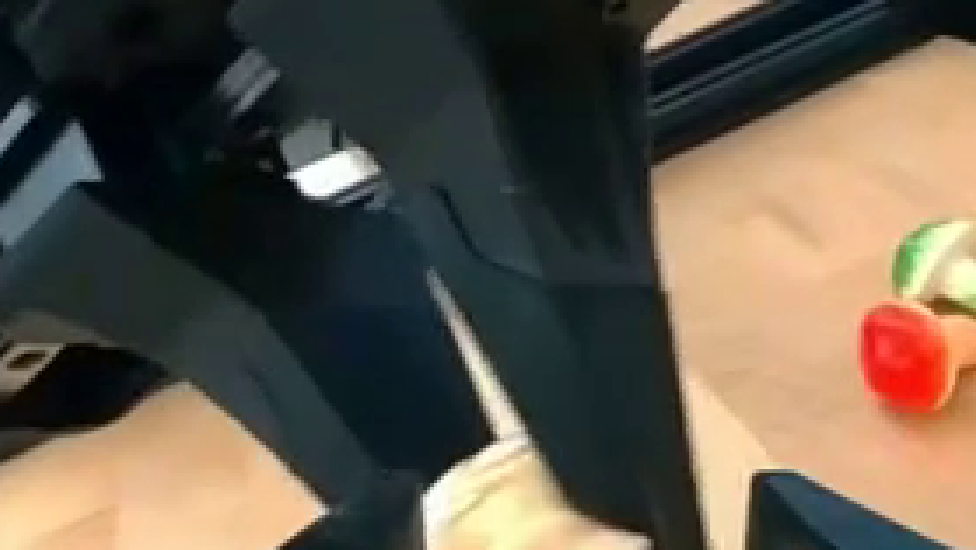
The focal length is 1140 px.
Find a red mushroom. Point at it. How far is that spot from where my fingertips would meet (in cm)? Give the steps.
Where the fingertips would meet: pixel (600, 539), depth ≈ 11.0 cm
Red mushroom: pixel (918, 345), depth ≈ 28.4 cm
Forward = object depth - fingertip depth = 28.4 - 11.0 = 17.4 cm
Right of the fingertips ≈ 9.6 cm
Down from the fingertips ≈ -1.8 cm
Straight-line distance = sqrt(forward^2 + right^2 + down^2) = sqrt(17.4^2 + 9.6^2 + (-1.8)^2) = 20.0 cm
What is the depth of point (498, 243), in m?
0.117
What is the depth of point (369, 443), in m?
0.132
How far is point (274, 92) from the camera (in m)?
0.148
